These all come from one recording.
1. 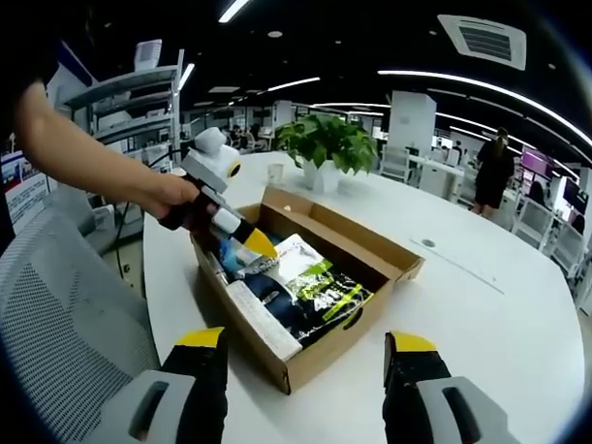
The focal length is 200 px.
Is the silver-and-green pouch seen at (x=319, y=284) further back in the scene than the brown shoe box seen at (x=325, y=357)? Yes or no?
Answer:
Yes.
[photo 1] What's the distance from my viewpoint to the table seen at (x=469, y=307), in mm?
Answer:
249
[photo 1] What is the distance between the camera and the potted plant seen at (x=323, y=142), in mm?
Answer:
646
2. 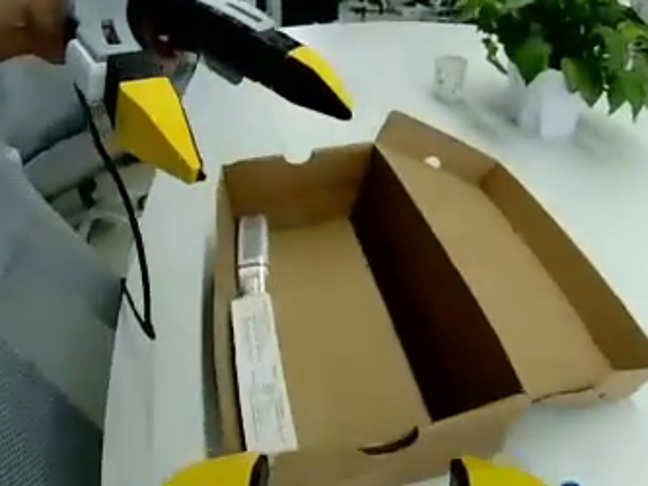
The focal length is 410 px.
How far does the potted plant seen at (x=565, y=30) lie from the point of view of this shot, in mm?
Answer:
481
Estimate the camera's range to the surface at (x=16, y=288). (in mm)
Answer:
266
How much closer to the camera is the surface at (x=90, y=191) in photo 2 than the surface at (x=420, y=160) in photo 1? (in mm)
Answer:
1047
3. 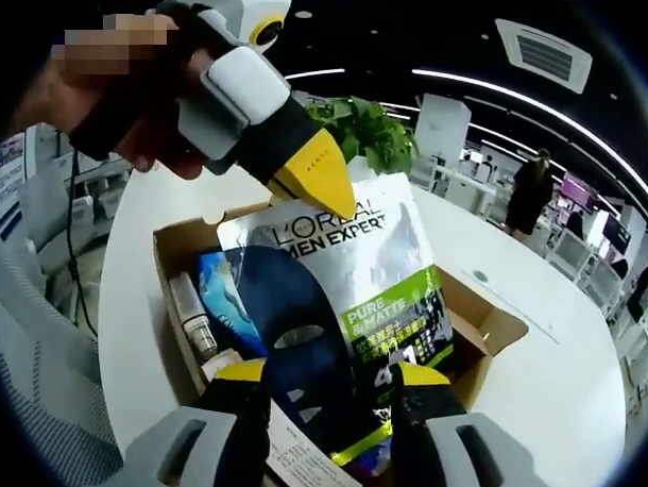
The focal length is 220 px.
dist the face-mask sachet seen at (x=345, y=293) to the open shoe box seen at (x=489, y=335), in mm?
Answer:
178
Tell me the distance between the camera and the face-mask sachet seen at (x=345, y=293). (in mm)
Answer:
111
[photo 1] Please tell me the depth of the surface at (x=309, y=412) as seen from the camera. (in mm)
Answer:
141
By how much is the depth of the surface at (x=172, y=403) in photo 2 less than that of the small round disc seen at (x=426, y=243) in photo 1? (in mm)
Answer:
169
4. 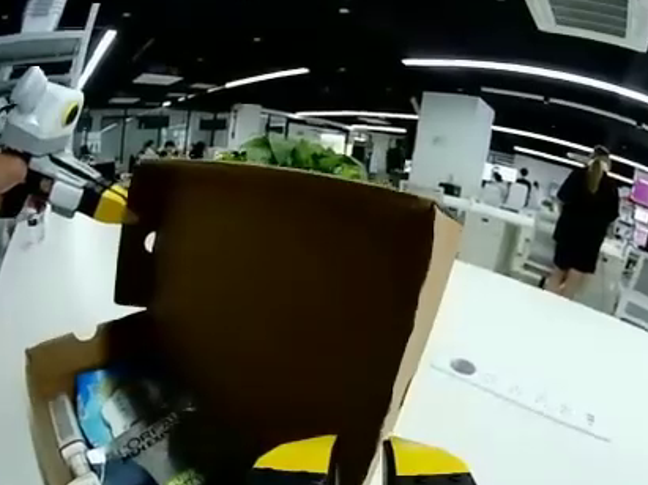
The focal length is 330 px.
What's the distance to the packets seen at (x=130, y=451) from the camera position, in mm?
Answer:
182
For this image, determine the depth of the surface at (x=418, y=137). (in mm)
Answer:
5301
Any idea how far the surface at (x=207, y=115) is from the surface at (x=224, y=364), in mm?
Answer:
6822
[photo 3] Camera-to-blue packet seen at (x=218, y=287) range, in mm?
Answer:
220
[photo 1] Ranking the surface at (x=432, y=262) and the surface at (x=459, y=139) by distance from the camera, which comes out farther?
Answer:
surface at (x=459, y=139)
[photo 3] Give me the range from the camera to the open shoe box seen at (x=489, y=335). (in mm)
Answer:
167
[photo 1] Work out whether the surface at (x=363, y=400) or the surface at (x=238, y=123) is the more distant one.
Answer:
surface at (x=238, y=123)
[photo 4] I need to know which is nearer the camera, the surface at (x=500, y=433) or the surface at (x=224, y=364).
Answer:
surface at (x=224, y=364)
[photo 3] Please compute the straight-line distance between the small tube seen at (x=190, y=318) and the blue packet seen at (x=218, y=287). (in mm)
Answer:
50
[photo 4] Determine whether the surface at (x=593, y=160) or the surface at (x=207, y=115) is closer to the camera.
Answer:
surface at (x=593, y=160)
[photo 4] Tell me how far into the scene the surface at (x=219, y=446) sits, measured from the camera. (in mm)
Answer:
205
